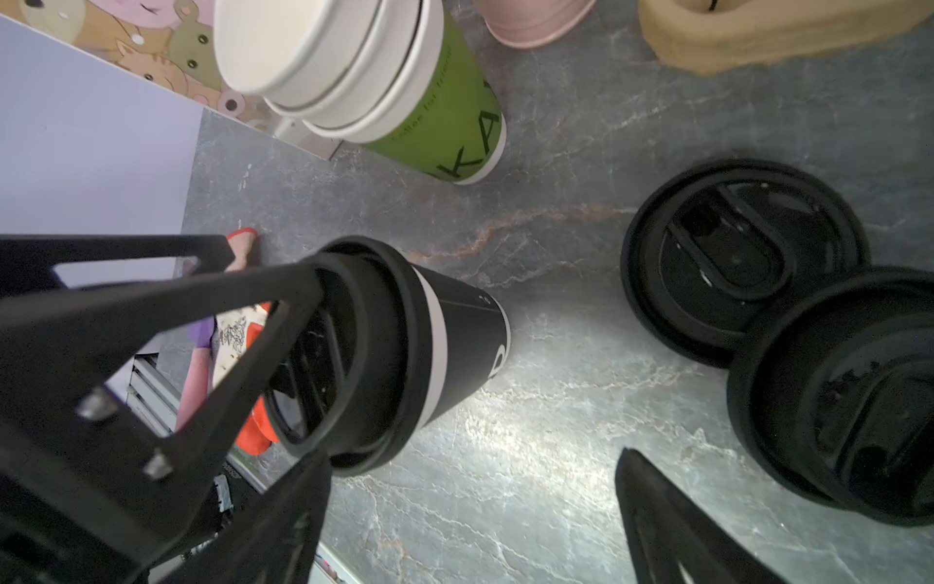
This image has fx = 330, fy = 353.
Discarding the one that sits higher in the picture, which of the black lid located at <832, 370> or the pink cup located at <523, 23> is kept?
The black lid.
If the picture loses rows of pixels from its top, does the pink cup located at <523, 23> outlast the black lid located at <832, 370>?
No.
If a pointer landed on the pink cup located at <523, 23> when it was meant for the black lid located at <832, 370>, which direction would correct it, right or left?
Right.
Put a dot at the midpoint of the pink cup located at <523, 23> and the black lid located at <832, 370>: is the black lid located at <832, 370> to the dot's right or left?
Right.
